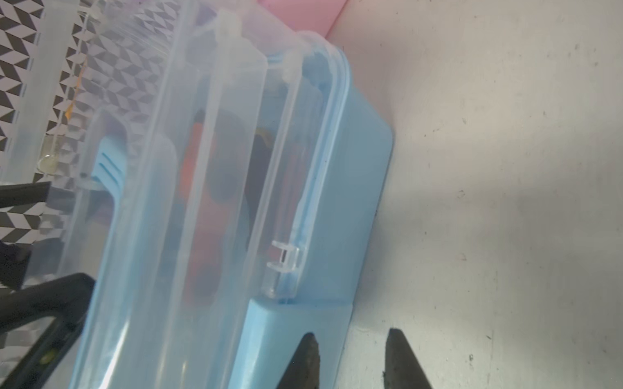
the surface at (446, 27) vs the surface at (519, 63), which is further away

the surface at (446, 27)

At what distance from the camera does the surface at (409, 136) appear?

roughly 0.171 metres

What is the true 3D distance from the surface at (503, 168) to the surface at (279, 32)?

roughly 0.126 metres

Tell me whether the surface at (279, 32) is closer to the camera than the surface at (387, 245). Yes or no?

yes

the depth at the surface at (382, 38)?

roughly 0.194 metres

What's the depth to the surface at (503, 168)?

roughly 0.138 metres

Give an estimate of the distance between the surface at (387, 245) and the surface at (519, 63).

roughly 0.118 metres

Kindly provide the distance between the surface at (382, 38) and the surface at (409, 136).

roughly 0.076 metres

